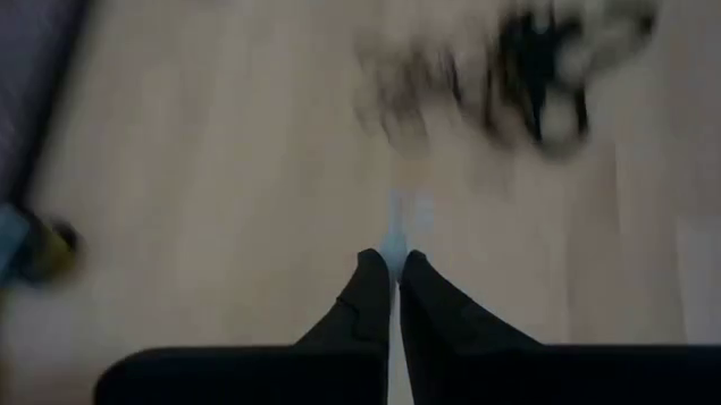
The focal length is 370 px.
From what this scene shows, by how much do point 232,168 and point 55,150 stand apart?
0.666 ft

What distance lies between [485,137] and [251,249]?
0.237 metres

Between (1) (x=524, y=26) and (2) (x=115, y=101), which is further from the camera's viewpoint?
(2) (x=115, y=101)

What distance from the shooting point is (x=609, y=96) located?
33.3cm

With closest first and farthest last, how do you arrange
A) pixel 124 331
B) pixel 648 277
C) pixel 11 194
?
1. pixel 648 277
2. pixel 124 331
3. pixel 11 194

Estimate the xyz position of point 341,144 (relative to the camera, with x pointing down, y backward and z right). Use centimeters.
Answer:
(-5.5, -35.2, -1.8)

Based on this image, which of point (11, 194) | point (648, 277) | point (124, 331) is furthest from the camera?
point (11, 194)

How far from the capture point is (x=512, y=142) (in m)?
0.333

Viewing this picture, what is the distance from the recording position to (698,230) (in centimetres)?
29.7

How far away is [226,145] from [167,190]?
0.237ft

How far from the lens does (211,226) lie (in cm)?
34.6

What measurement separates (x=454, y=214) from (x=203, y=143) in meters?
0.255

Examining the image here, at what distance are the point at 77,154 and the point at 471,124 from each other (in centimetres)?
40.3

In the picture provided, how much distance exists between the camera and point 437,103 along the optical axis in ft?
1.149

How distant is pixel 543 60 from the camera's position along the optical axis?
330mm

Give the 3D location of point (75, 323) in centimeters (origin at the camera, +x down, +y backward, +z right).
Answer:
(11.3, -33.8, -26.4)

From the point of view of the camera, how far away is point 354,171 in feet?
1.127

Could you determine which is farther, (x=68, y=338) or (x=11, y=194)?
(x=11, y=194)

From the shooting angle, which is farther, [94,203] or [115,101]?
[115,101]

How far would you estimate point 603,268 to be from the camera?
0.298 meters

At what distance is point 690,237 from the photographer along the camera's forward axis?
0.972 ft

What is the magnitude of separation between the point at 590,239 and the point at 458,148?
0.447 ft

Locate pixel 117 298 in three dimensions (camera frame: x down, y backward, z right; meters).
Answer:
(0.090, -0.339, -0.226)
